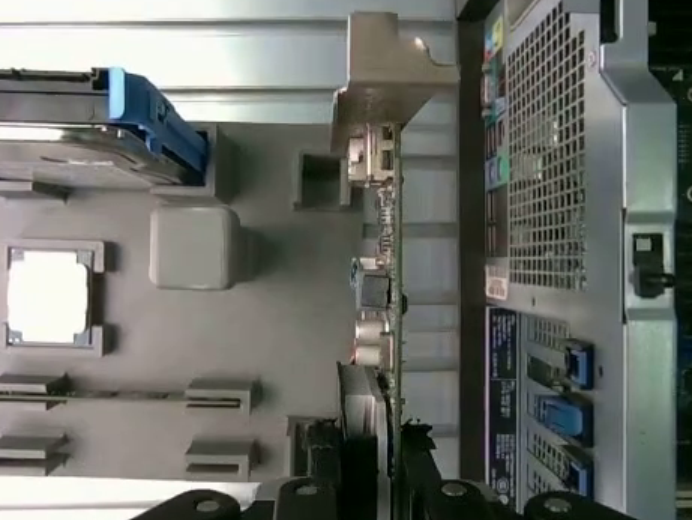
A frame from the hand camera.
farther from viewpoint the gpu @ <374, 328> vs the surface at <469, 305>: The surface at <469, 305>
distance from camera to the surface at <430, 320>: 13.7 in
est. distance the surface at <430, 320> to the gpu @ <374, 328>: 7.8 in
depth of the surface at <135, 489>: 13.5 in
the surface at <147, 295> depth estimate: 13.2 in
